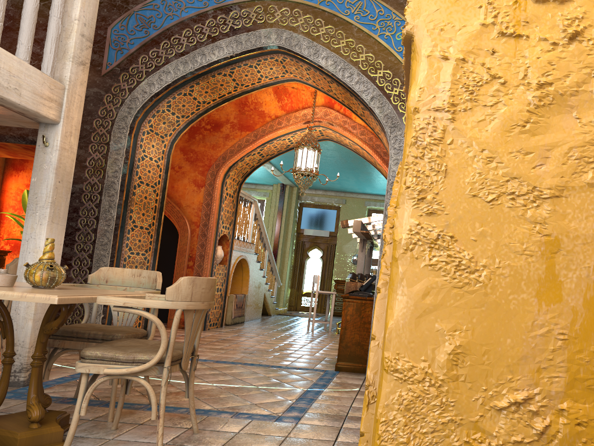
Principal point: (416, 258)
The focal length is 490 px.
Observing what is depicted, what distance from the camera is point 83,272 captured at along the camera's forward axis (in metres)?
6.70

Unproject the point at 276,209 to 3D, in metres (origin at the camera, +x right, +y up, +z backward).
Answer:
(-4.91, 1.69, -17.25)

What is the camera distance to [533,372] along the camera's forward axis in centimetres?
96

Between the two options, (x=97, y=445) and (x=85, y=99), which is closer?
(x=97, y=445)

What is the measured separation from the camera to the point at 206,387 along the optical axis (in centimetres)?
516

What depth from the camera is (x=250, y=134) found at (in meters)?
10.1

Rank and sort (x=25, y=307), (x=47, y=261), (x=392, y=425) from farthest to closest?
(x=25, y=307) > (x=47, y=261) > (x=392, y=425)

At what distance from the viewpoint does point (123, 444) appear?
3.34 meters

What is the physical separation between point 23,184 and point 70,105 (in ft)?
22.8

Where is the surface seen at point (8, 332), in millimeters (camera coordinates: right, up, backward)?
(-2645, -482, -3220)

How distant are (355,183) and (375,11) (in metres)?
9.29

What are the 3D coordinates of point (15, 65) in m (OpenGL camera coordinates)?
(-3.36, 1.60, -4.11)

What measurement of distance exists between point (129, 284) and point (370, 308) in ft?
10.2

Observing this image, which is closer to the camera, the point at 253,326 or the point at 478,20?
the point at 478,20

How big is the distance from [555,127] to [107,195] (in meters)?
7.24

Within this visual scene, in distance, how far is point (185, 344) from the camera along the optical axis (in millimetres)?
3318

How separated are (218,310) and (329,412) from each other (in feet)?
22.7

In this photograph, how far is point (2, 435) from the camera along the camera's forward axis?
3046 millimetres

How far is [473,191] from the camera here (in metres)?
0.98

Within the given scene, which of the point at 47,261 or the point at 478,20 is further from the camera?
the point at 47,261

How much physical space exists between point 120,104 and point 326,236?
11091 millimetres

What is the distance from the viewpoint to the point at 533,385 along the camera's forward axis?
3.13 feet

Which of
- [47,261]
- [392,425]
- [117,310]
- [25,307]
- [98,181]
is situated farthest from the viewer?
[98,181]
